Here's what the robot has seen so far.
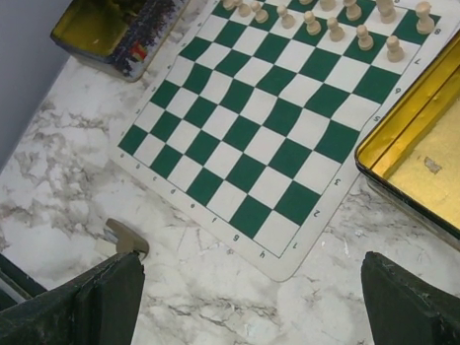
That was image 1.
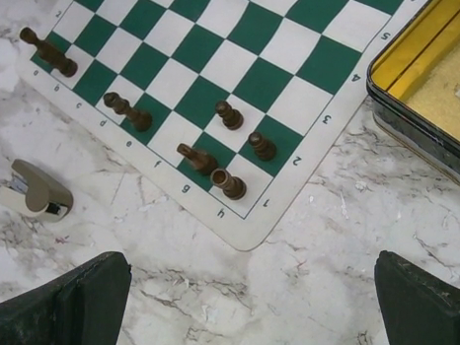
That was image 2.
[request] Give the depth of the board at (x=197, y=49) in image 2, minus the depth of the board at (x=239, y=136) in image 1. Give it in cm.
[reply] -12.9
